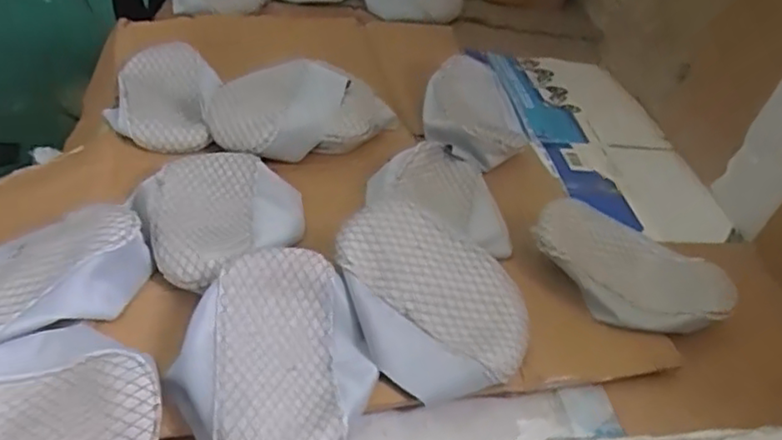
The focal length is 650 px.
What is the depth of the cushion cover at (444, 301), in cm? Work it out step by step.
Endpoints: (389, 199), (461, 397)
Real size ~ 28.1 cm
Apparent size = sqrt((461 - 389)**2 + (397 - 199)**2) = 211 px
Distance from the camera = focal length * real size / apparent size = 650 * 28.1 / 211 = 86.6 cm
